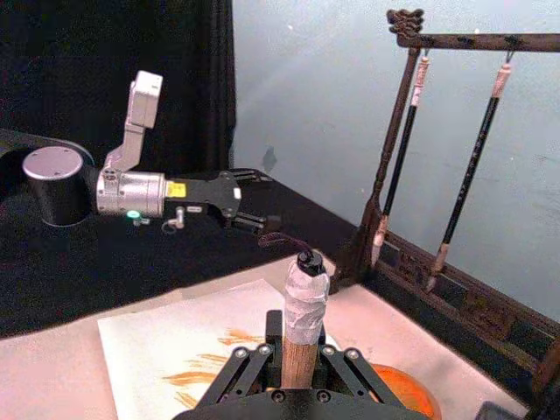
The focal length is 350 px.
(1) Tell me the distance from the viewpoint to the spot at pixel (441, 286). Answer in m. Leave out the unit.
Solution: 0.451
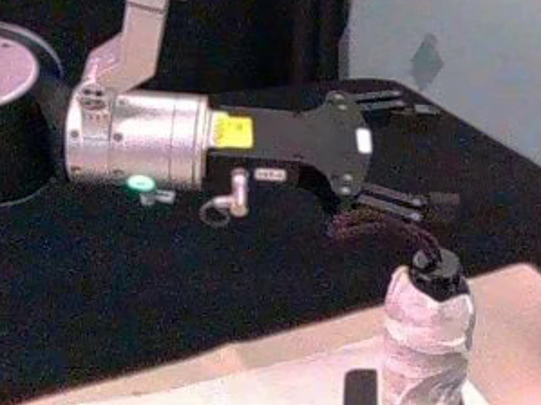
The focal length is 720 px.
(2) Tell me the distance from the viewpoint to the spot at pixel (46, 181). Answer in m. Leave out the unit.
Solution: 0.434
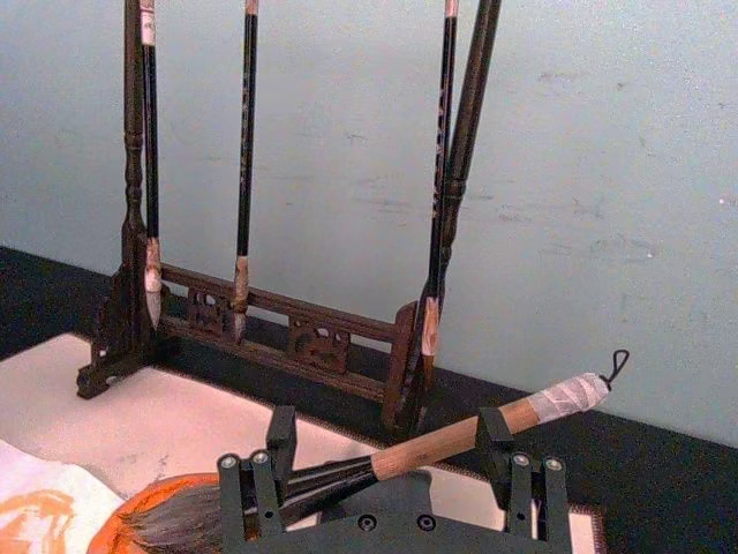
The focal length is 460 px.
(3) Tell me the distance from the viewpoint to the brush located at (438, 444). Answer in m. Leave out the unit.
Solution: 0.220
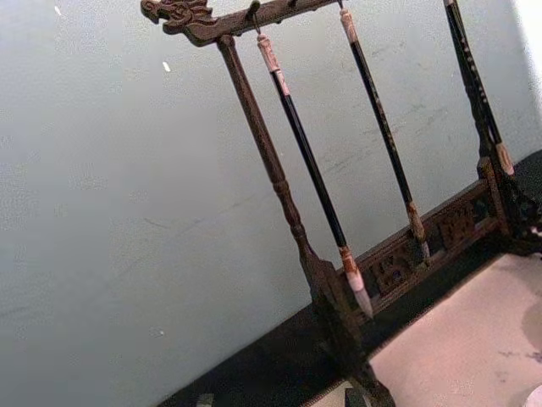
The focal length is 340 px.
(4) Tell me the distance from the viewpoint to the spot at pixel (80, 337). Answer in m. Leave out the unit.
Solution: 0.380
